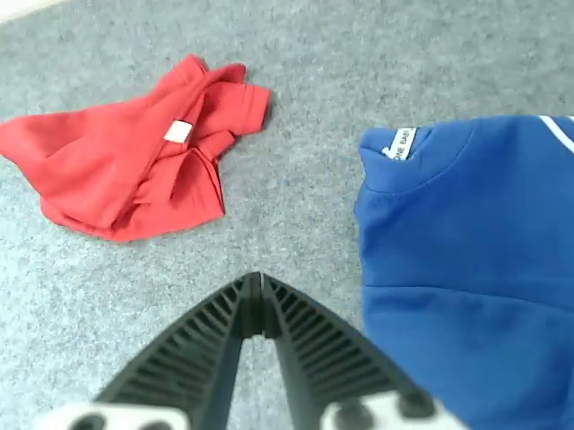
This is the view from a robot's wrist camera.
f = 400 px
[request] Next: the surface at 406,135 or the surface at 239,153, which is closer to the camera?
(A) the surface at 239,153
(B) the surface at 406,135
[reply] B
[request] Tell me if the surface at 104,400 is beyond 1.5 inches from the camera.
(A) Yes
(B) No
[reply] A
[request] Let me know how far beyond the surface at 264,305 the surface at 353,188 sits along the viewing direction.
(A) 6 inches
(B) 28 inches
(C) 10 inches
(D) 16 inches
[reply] A
